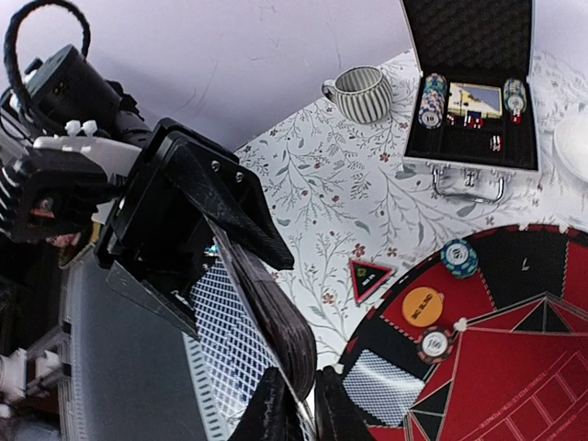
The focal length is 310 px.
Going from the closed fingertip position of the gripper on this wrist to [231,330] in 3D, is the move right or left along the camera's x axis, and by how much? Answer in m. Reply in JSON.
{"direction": "left", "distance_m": 0.027}

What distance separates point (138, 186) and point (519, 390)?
39.5 cm

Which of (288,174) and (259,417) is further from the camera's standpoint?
(288,174)

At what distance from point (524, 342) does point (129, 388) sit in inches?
23.78

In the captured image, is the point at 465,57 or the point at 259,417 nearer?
the point at 259,417

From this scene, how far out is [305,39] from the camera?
1.911 feet

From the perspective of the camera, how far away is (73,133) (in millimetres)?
117

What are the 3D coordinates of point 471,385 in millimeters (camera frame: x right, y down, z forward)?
(192, 181, 271)

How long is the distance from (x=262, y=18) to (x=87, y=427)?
89.0 centimetres

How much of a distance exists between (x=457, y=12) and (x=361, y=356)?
49.7 centimetres

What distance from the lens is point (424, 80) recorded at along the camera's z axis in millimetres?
485

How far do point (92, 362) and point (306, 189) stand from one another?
56.8 centimetres

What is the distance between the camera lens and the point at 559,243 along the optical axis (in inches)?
11.58

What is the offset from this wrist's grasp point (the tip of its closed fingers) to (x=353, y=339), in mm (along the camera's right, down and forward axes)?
(68, 93, 263)

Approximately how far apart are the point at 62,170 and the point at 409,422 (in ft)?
1.220

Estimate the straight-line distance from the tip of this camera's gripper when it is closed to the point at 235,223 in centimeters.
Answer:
7.2

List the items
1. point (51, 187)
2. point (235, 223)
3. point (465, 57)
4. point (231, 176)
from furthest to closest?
point (465, 57)
point (231, 176)
point (235, 223)
point (51, 187)

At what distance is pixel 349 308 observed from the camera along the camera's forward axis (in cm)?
38.2

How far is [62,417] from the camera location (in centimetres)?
47.8

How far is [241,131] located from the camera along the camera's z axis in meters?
0.691

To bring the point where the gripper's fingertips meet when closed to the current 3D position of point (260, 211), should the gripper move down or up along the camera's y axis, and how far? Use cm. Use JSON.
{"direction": "up", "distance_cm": 5.6}

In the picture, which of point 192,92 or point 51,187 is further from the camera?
point 192,92

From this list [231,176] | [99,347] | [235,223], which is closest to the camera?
[235,223]

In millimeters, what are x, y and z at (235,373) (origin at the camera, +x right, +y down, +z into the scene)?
(-22, 57, 105)

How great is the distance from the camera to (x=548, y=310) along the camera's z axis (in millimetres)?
268

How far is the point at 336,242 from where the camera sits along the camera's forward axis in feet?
1.438

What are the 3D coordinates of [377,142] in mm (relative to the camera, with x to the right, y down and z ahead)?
(136, -126, 500)
